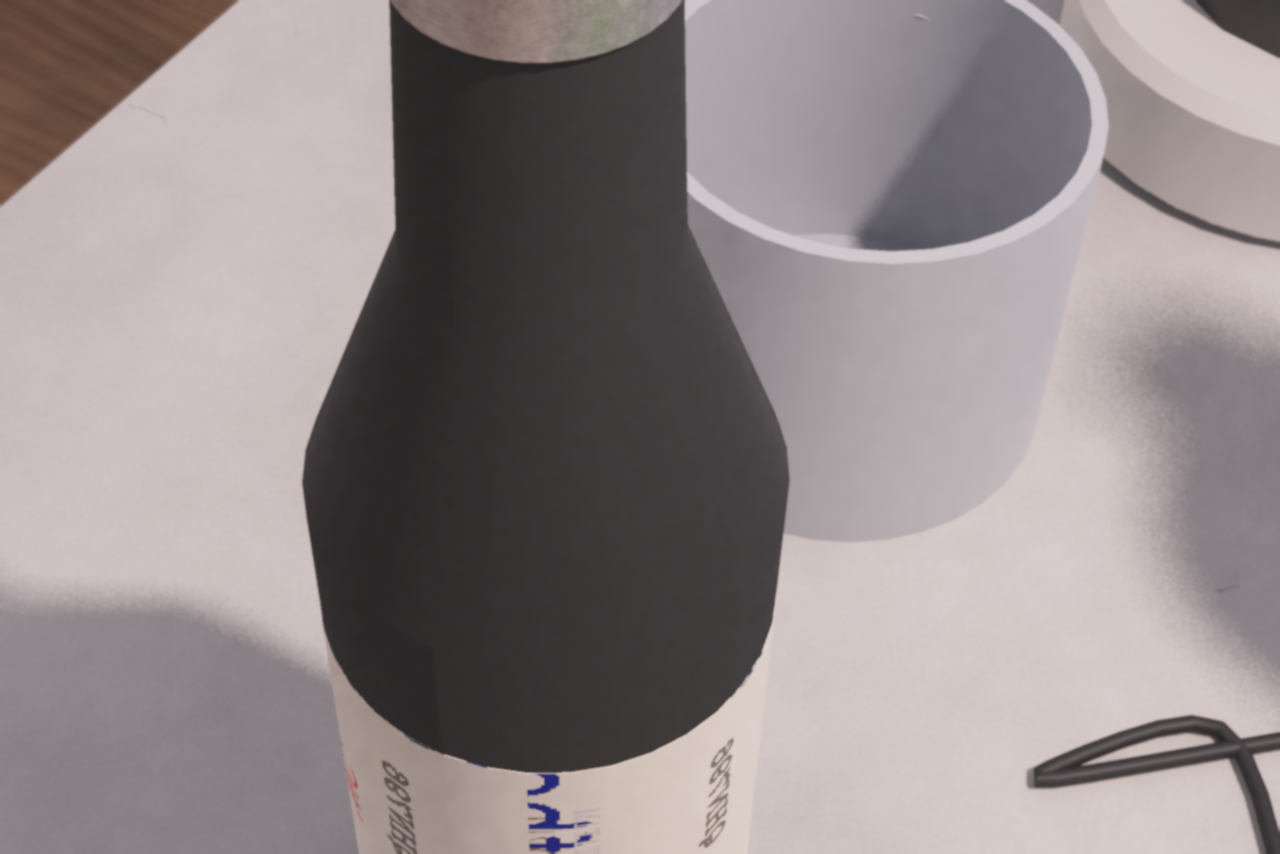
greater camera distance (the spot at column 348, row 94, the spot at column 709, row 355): the spot at column 348, row 94
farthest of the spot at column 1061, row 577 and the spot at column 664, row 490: the spot at column 1061, row 577
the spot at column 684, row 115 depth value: 217 millimetres
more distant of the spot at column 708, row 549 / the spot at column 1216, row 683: the spot at column 1216, row 683
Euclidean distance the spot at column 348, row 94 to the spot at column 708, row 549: 298 millimetres
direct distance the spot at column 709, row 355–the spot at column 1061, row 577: 207 millimetres
